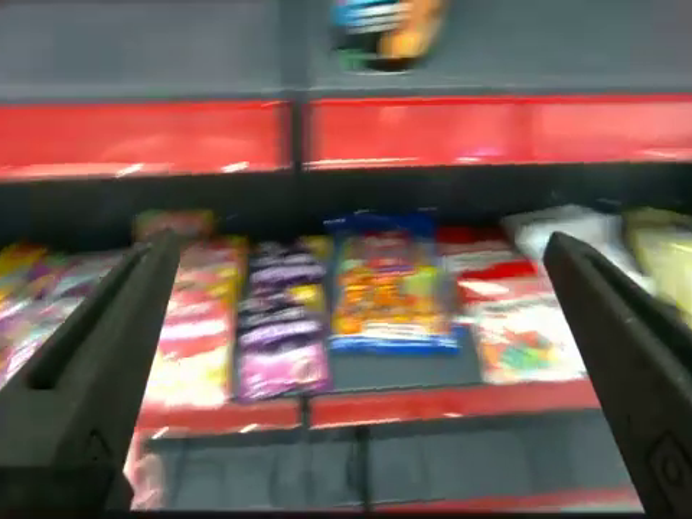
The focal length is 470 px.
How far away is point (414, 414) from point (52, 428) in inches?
23.06

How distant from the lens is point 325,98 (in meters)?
0.270

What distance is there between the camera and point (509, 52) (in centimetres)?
30.6

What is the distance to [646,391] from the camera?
3.43 inches

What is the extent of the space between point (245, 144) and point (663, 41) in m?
0.293

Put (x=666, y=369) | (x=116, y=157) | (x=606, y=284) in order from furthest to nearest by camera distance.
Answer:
(x=116, y=157) > (x=606, y=284) > (x=666, y=369)

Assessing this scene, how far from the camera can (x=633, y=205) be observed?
0.832 meters

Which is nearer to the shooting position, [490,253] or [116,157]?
[116,157]

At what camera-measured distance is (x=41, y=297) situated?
25.41 inches

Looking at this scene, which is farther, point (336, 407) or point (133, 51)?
point (336, 407)

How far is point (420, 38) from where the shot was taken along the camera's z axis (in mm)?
274

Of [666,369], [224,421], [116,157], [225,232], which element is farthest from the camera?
[225,232]

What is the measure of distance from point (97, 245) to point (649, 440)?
79.3cm

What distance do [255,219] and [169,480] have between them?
54.0cm

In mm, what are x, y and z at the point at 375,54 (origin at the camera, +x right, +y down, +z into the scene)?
(18, -122, 280)

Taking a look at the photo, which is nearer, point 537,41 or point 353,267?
point 537,41

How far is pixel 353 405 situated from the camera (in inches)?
23.25

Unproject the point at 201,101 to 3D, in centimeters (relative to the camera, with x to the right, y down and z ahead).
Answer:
(-8.2, -9.0, 26.5)

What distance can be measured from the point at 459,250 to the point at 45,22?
582 millimetres

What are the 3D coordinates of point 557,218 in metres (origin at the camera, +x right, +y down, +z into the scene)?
(0.327, -0.063, 0.733)

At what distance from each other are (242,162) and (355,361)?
0.392 m

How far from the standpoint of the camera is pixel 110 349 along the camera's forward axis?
8.2 cm

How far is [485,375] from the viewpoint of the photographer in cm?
61.5
